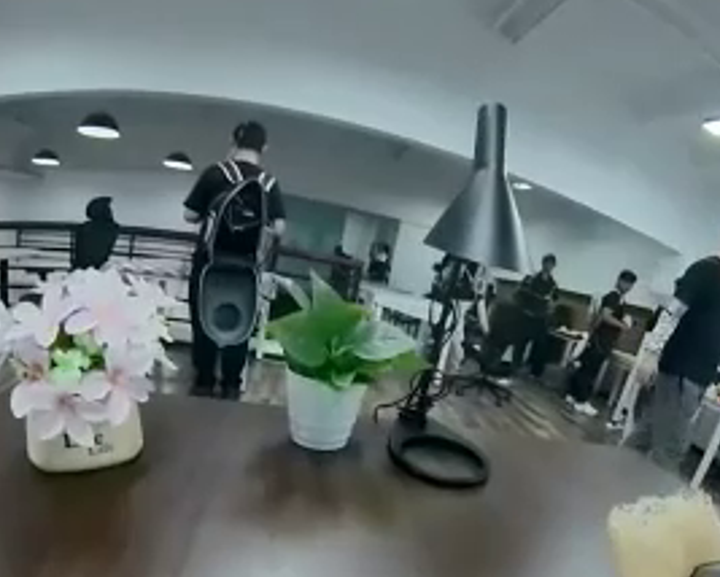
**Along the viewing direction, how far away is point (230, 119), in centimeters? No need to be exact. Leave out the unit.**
407

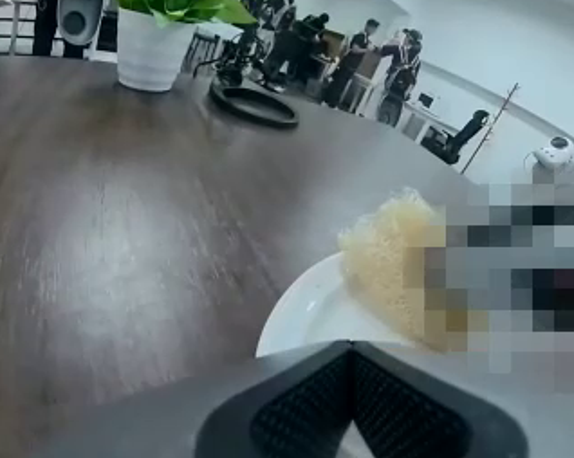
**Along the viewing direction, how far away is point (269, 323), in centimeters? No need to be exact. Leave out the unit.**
11

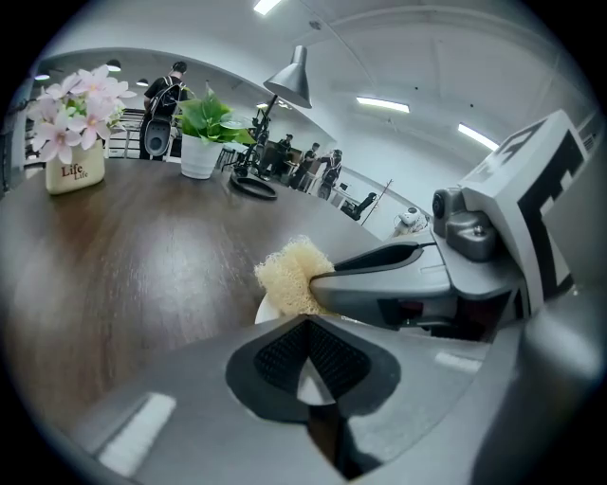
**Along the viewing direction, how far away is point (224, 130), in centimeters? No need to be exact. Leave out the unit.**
24

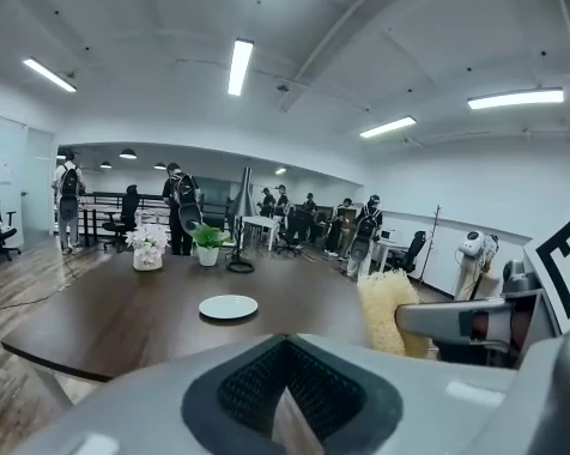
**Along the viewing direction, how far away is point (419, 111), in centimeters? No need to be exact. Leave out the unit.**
262

